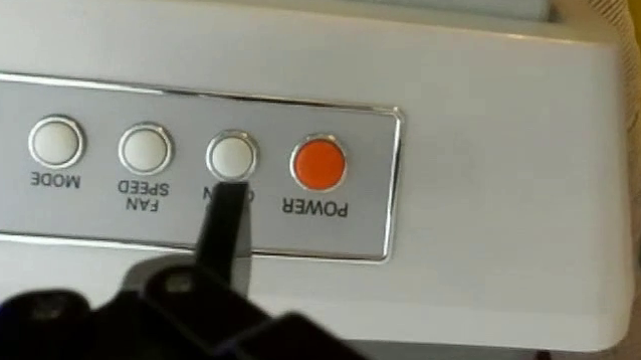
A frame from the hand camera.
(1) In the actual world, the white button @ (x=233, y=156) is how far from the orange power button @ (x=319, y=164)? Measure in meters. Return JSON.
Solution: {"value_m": 0.027}
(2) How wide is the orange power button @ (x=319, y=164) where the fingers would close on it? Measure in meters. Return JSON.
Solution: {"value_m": 0.016}
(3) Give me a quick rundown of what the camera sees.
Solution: An appliance with a pale casing fills most of the view, with a silver control panel that appears upside down. The panel has a row of round buttons, one orange and the rest white, with dark labels. A black gripper-like part reaches in from the bottom and covers part of one label.
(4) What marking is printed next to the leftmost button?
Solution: It's the word MODE in dark capital letters, upside down in this view.
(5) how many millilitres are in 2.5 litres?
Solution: There are 2500 millilitres in 2.5 litres.
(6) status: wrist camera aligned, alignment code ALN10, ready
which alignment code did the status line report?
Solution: The reported alignment code is ALN10.
